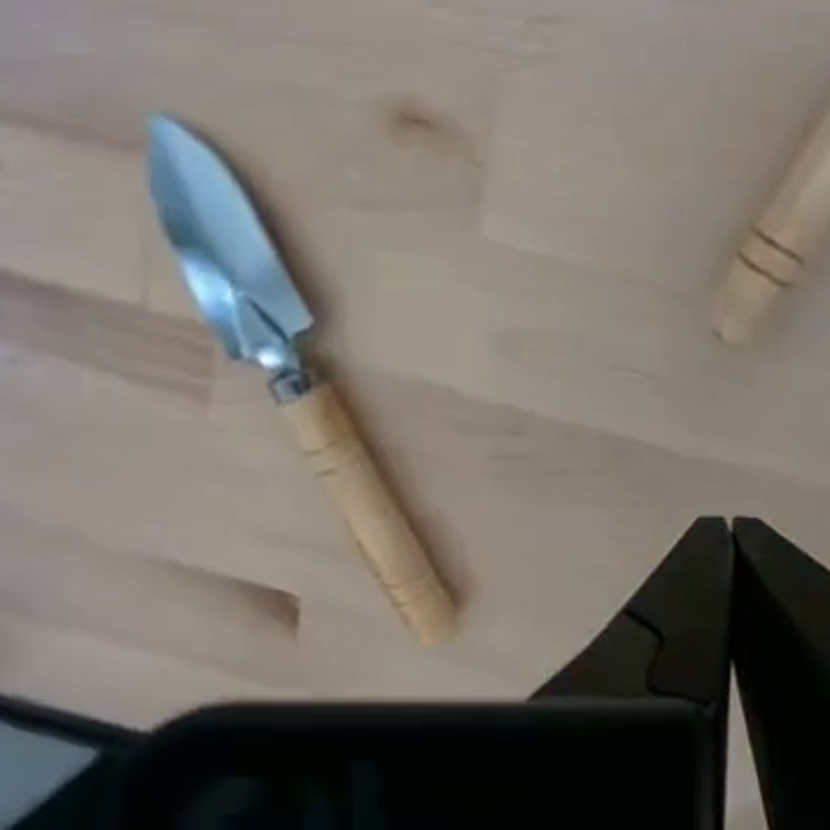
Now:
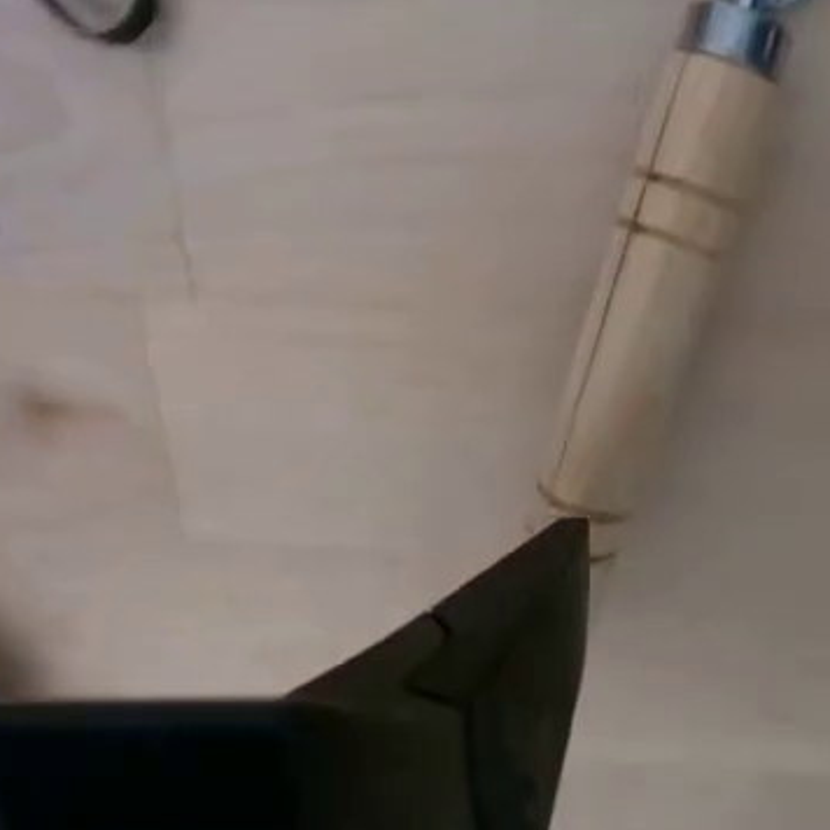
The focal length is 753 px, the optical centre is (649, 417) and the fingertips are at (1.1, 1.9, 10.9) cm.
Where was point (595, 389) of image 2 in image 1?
[823, 172]
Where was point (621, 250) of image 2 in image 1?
out of view
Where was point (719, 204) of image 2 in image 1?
out of view
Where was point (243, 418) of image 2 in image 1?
[549, 155]
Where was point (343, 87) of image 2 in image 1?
out of view
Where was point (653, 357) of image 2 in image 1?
out of view
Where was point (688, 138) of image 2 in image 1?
out of view
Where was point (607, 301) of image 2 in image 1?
out of view
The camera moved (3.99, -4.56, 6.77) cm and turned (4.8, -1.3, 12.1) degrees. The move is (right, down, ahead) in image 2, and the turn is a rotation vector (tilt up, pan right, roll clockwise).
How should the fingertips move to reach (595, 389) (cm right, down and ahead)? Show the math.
Match in image 1: (823, 172)
Lens distortion: small
Without the rotation = (823, 172) rotated by (-4.8, 1.3, -12.1) degrees = (789, 207)
Disparity in x = 789 − 595 = 194 px
Pixels from centre = 789 − 649 = 140 px
Depth = (focal length × move right − pixels from centre × move ahead) ÷ disparity = (753 × 3.99 − 140 × 6.77) ÷ 194 = (3004.47 − 947.8) ÷ 194 = 2056.67 ÷ 194 = 10.6 cm
Right of the camera = (x − centre x) × depth ÷ focal length = (595 − 649) × 10.6 ÷ 753 = -0.8 cm
Down from the camera = (y − centre y) × depth ÷ focal length = (389 − 417) × 10.6 ÷ 753 = -0.4 cm
From the fingertips = (right, down, depth) − fingertips = (-0.8, -0.4, 10.6) − (1.1, 1.9, 10.9) = (-1.9, -2.3, -0.3) cm
Between the fingers? no
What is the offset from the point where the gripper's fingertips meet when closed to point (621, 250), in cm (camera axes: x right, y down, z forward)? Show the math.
Match in image 1: out of view, so can't triangulate
Estimated depth ≈ 11.1 cm
Right of the camera = (x − centre x) × depth ÷ focal length = (621 − 649) × 11.1 ÷ 753 = -0.4 cm
Down from the camera = (y − centre y) × depth ÷ focal length = (250 − 417) × 11.1 ÷ 753 = -2.5 cm
From the fingertips = (right, down, depth) − fingertips = (-0.4, -2.5, 11.1) − (1.1, 1.9, 10.9) = (-1.5, -4.4, 0.2) cm
Between the fingers? no
